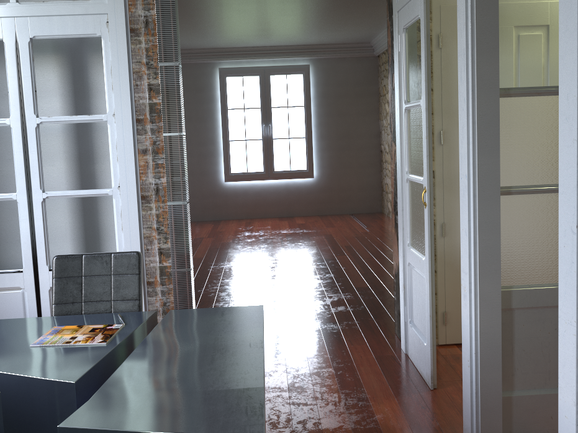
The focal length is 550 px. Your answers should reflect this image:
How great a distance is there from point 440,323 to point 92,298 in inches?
88.5

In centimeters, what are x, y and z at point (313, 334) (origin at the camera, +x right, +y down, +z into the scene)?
(18, 86, 407)

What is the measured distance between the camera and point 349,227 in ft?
28.0

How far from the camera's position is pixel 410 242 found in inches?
136

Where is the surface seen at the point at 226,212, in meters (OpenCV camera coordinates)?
(-1.11, -0.07, 9.84)

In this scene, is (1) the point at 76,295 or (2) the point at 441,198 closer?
(1) the point at 76,295

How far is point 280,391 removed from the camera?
319cm

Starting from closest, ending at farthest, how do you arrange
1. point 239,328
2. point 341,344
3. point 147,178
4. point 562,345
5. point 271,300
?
point 562,345 < point 239,328 < point 147,178 < point 341,344 < point 271,300

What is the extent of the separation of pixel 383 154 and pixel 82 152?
6.83 meters

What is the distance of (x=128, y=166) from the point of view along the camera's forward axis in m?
3.16

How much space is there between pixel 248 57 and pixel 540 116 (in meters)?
7.57

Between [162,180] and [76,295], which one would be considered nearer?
[76,295]

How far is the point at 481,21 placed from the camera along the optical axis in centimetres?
222

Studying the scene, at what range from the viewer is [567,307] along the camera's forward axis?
1.63 metres

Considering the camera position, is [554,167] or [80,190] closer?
[554,167]

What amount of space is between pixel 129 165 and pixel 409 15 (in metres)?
1.83

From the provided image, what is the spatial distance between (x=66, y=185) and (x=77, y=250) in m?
0.43

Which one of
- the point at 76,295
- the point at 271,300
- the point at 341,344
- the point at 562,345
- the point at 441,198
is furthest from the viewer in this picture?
the point at 271,300

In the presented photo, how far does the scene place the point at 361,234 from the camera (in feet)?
25.8

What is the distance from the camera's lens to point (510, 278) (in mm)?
2503

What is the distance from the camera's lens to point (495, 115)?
2281mm

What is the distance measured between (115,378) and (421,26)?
2254mm

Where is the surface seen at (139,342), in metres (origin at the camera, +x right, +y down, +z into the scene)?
(-0.64, 0.54, 2.40)
